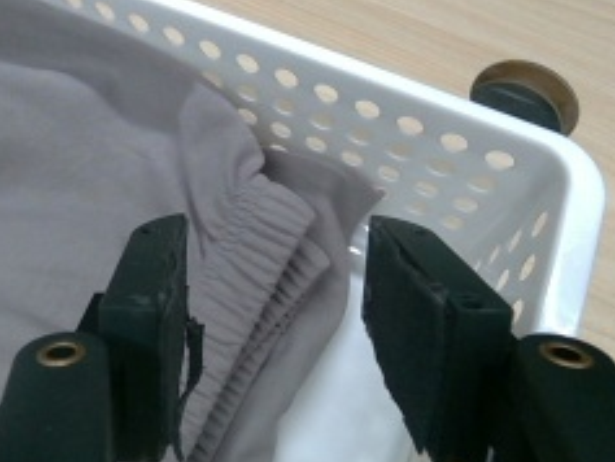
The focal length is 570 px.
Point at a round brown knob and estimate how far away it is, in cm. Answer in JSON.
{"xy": [525, 92], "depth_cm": 27.3}
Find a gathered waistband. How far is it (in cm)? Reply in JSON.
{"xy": [263, 234], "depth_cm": 20.3}
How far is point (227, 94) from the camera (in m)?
0.222
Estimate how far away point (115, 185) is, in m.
0.233
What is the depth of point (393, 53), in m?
0.280
